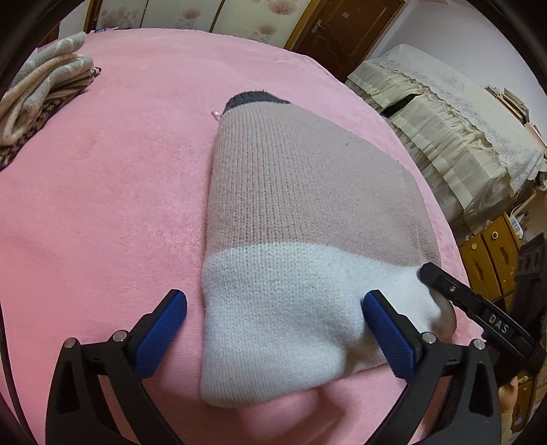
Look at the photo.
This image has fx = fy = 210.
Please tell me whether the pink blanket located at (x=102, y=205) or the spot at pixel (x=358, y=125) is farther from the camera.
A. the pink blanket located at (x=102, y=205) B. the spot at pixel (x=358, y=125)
B
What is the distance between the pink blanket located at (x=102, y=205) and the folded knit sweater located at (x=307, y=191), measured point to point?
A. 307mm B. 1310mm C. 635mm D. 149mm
D
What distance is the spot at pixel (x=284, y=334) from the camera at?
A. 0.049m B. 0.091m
B
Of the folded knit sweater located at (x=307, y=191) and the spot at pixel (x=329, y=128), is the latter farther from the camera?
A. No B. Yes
B
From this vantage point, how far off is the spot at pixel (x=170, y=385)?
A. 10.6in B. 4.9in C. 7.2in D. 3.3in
D
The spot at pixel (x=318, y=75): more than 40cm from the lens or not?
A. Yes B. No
A
